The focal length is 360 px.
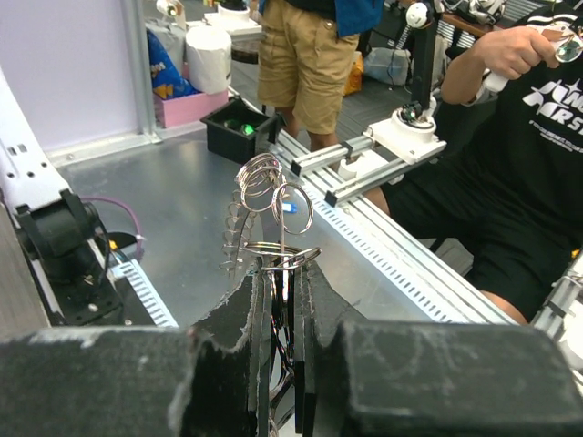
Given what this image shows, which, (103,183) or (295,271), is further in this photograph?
(103,183)

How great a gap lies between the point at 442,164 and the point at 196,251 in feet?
2.401

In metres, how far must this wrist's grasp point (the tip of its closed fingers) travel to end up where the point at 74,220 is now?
0.384

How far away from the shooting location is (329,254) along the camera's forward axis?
2.101ft

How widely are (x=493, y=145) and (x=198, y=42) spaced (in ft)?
2.452

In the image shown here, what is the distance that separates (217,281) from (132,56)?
469 mm

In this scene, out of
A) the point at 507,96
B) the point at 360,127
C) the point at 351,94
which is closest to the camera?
the point at 507,96

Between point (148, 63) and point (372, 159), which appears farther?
point (372, 159)

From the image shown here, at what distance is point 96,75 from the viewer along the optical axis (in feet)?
2.204

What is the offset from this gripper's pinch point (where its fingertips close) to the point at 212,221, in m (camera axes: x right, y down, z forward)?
(-0.141, -0.016, 0.499)

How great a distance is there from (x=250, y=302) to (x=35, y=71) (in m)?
0.726

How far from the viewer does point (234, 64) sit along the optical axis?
308.6cm

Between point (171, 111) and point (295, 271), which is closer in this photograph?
point (295, 271)

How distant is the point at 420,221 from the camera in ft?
3.118

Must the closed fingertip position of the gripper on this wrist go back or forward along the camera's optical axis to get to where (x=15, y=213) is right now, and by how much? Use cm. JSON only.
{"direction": "forward", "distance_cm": 24.9}

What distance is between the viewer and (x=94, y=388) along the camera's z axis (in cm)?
3.1

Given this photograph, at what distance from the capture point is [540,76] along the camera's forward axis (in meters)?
0.768

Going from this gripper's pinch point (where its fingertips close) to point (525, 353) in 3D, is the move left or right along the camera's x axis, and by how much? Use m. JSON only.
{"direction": "right", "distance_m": 0.025}

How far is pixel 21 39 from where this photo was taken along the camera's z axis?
568 millimetres

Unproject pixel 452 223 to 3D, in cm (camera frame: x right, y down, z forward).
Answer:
(41.9, 0.8, 93.4)

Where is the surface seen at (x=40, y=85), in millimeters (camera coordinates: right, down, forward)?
(-444, -239, 624)

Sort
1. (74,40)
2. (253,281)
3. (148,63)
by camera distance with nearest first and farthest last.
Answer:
1. (253,281)
2. (74,40)
3. (148,63)

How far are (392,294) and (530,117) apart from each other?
1.816 feet

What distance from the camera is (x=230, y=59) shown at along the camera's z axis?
81.9 centimetres

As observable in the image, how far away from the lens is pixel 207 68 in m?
0.786

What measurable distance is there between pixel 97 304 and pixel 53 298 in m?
0.060

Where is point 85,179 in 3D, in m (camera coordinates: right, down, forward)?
(-0.388, -0.076, 0.665)
